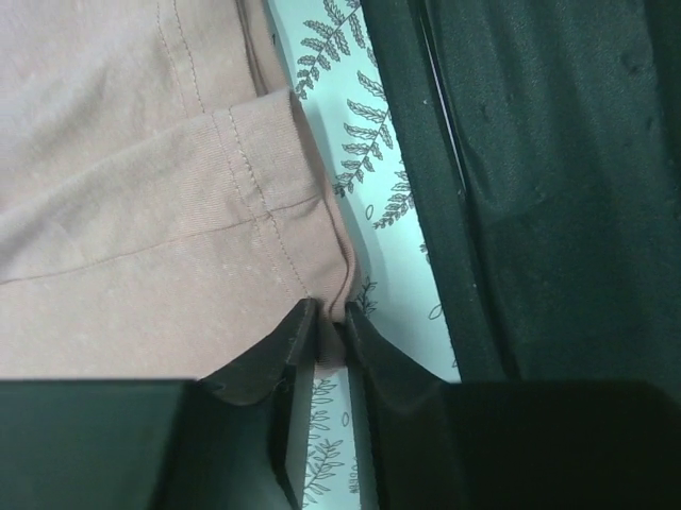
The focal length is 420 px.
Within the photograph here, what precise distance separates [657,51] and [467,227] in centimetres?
7.8

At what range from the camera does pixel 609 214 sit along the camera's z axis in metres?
0.138

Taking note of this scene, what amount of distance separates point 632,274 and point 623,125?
0.049m

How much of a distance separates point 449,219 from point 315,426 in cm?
9.3

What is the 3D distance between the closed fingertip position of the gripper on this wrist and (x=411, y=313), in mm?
30

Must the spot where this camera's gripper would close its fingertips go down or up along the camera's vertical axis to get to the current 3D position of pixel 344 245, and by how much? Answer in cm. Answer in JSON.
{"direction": "up", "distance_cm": 2.2}

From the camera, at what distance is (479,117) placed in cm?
13.8

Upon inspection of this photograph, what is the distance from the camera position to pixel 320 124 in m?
0.145

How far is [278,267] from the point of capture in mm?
148

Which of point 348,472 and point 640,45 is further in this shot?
point 348,472

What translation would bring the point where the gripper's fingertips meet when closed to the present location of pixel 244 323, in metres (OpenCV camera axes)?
(-0.032, 0.006, 0.007)

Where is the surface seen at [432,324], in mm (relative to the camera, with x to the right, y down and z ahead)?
(36, 24, 150)

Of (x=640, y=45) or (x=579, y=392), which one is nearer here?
(x=579, y=392)

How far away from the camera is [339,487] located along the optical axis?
164 mm

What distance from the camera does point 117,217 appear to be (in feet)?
0.500

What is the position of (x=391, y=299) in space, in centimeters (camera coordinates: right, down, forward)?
(2.1, 1.4, 15.1)

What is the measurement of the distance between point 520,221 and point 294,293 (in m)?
0.082

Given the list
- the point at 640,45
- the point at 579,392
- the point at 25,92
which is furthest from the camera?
the point at 25,92

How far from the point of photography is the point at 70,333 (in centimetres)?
16.7

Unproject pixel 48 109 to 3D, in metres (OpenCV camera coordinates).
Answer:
(-0.104, -0.055, 0.151)

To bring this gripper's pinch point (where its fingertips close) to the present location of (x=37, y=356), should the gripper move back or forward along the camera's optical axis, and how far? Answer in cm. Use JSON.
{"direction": "forward", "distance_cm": 2.2}

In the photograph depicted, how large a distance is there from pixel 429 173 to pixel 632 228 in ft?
0.229

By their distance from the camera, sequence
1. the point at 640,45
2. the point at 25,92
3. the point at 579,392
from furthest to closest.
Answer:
the point at 25,92
the point at 640,45
the point at 579,392

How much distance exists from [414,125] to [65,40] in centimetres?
13.1

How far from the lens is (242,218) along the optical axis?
145 millimetres

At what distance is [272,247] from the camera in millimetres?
147

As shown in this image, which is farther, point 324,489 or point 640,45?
point 324,489
